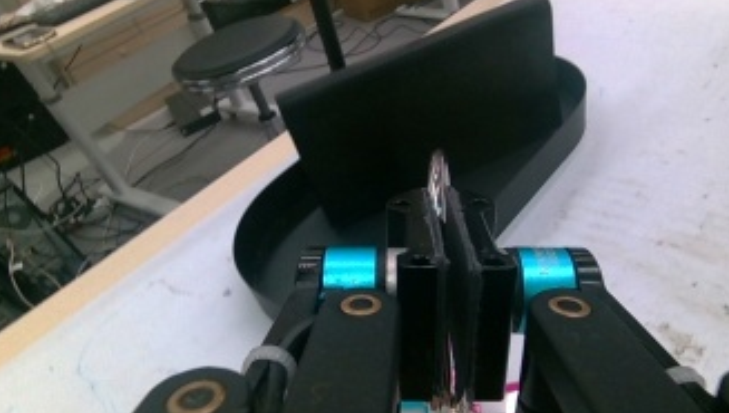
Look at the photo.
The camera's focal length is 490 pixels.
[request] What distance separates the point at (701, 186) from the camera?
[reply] 276 mm
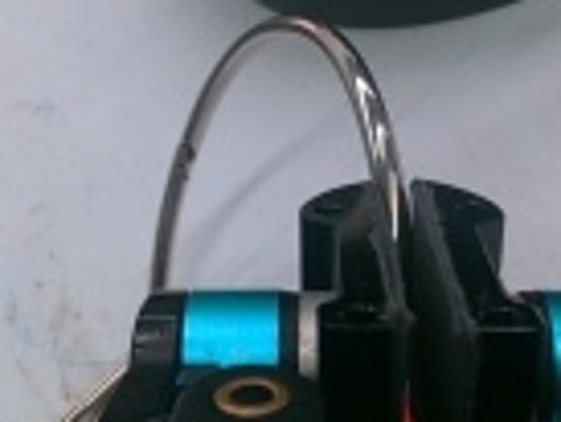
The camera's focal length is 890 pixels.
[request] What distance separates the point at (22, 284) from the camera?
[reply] 214 mm
